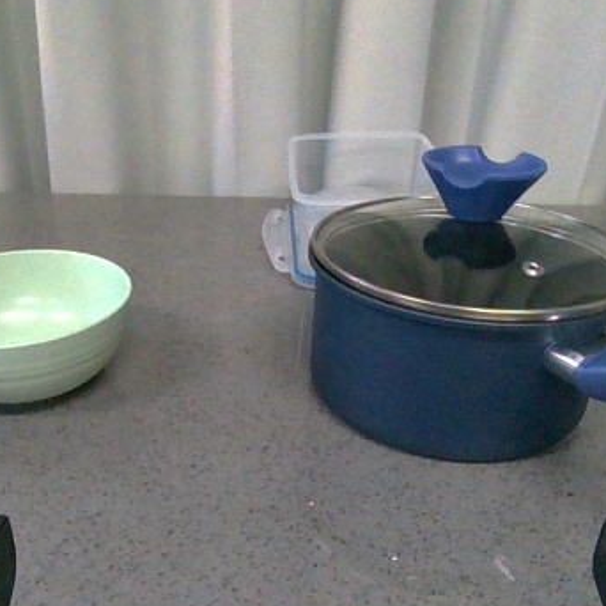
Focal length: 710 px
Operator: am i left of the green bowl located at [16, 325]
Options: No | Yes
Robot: No
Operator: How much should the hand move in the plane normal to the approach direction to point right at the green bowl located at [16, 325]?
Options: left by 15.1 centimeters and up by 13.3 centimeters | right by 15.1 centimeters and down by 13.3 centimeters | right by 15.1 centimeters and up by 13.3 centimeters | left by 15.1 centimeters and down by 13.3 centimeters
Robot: left by 15.1 centimeters and down by 13.3 centimeters
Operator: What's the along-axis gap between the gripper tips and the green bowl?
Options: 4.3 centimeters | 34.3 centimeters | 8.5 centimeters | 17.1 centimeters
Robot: 34.3 centimeters
